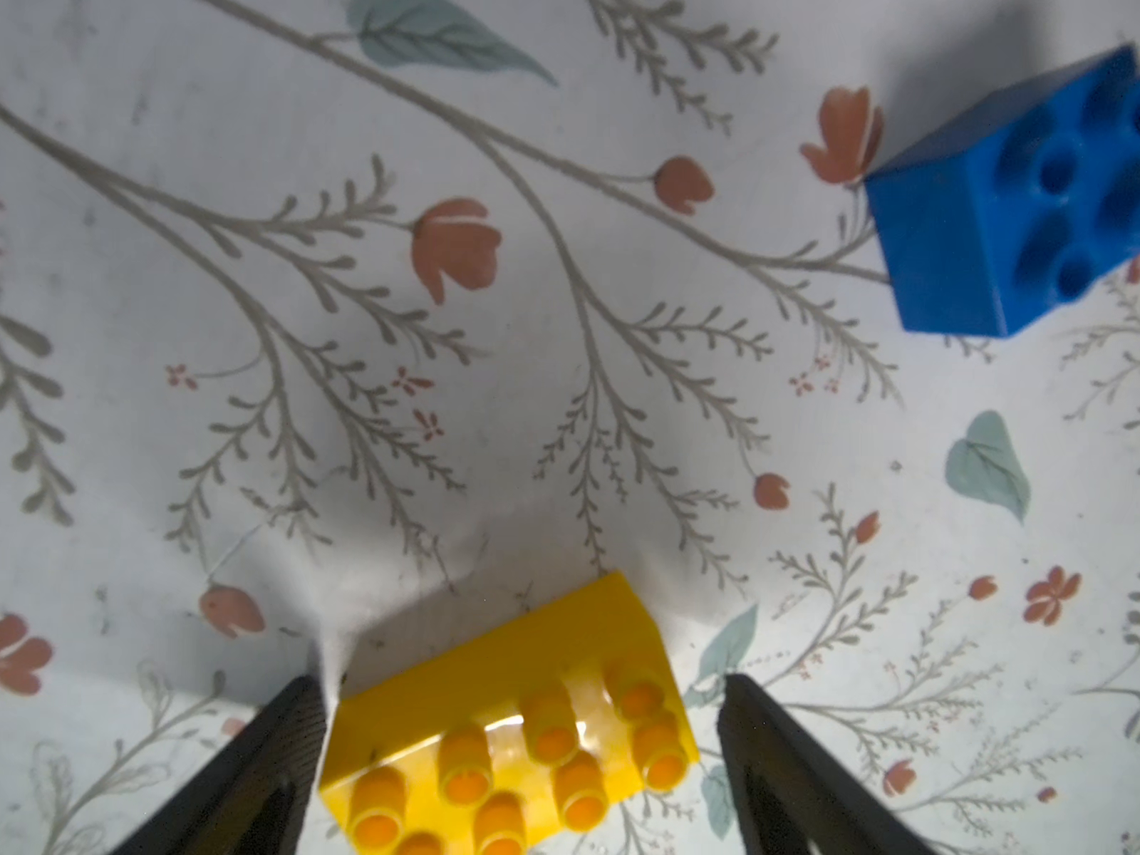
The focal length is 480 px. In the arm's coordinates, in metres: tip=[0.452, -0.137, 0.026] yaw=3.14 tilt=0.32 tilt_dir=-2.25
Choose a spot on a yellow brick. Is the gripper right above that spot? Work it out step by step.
Yellow brick: at (504, 729)
Spot straight below the gripper: (517, 698)
Offset right in the picture ≈ -0.004 m
Offset up in the picture ≈ 0.004 m
Picture right, in the arm's axes = (cos(yaw), sin(yaw)) = (cos(3.14), sin(3.14)) = (-1.000, 0.002)
Picture up, in the arm's axes = (-sin(yaw), cos(yaw)) = (-0.002, -1.000)
Move = offset right × picture right + offset up × picture up = -0.004 × (-1.000, 0.002) + 0.004 × (-0.002, -1.000) = (0.004, -0.004) m
Target = tip + move = (0.452, -0.137) + (0.004, -0.004) = (0.456, -0.141) m
Length of the move = √(0.004² + (-0.004)²) = 0.006 m
Lined up (within 0.02 m)? 0.006 < 0.02, so yes
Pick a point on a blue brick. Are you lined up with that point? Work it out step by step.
Blue brick: at (990, 244)
Spot straight below the gripper: (517, 698)
Offset right in the picture ≈ 0.076 m
Offset up in the picture ≈ 0.080 m
Picture right, in the arm's axes = (cos(yaw), sin(yaw)) = (cos(3.14), sin(3.14)) = (-1.000, 0.002)
Picture up, in the arm's axes = (-sin(yaw), cos(yaw)) = (-0.002, -1.000)
Move = offset right × picture right + offset up × picture up = 0.076 × (-1.000, 0.002) + 0.080 × (-0.002, -1.000) = (-0.076, -0.080) m
Target = tip + move = (0.452, -0.137) + (-0.076, -0.080) = (0.376, -0.217) m
Length of the move = √((-0.076)² + (-0.080)²) = 0.110 m
Lined up (within 0.02 m)? 0.110 ≥ 0.02, so no
